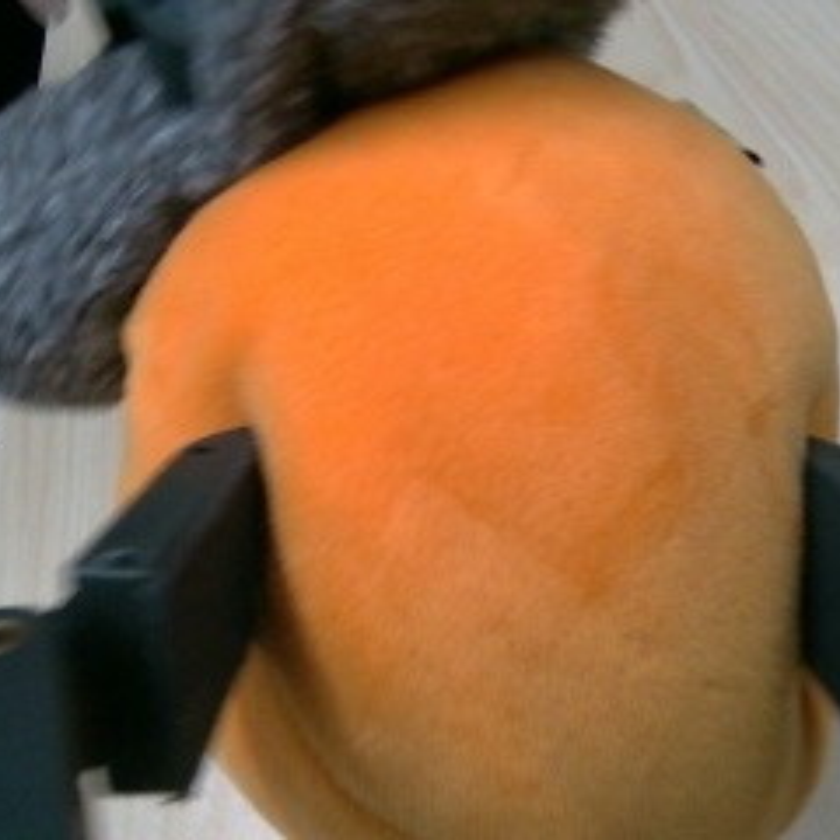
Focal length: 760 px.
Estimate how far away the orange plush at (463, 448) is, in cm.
9.0
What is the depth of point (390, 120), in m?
0.10
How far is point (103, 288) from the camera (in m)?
0.12
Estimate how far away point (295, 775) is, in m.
0.08
